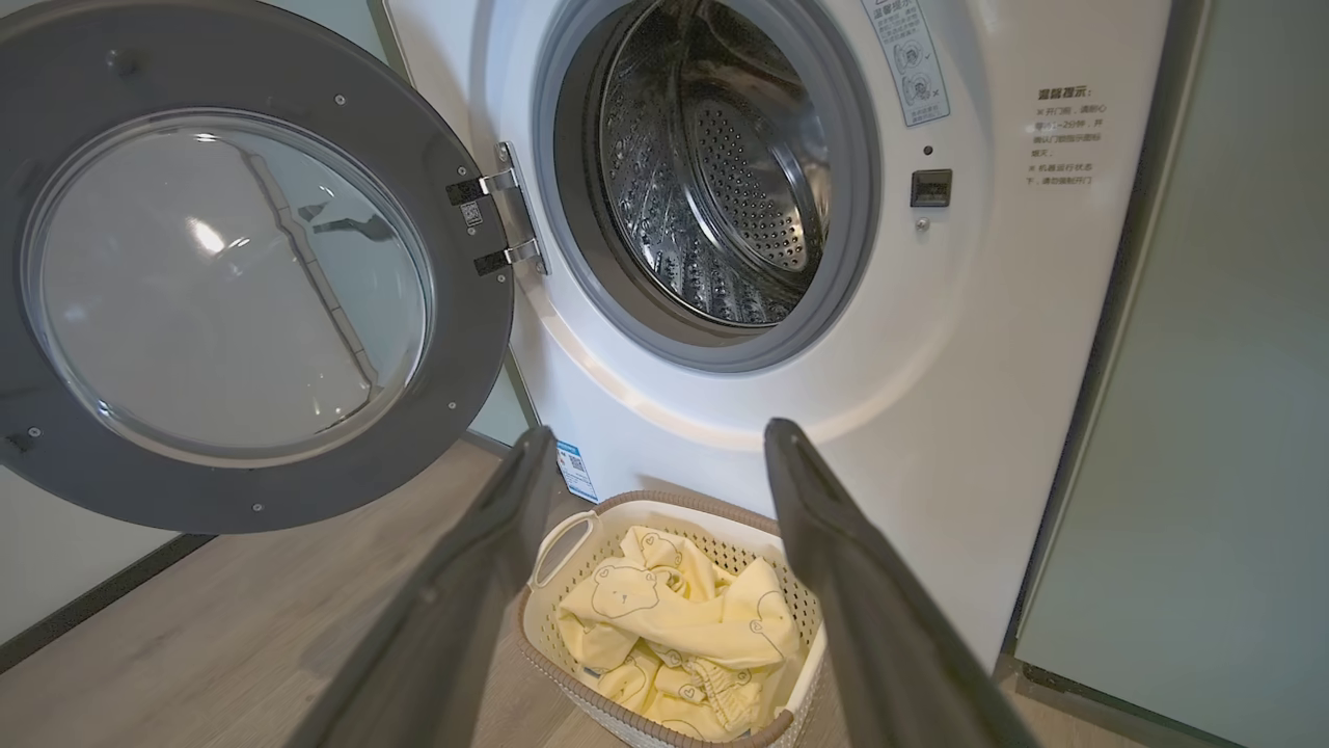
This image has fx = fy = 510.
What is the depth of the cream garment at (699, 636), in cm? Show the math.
True size: about 23.4 cm
Endpoints: (582, 582), (784, 675)
Size in the image = sqrt((784 - 582)^2 + (675 - 582)^2) = 222 px
Distance = focal length * true size / size in the image = 510 * 23.4 / 222 = 53.8 cm
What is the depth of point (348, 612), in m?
0.79
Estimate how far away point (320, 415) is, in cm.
51.4
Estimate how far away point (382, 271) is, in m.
0.51
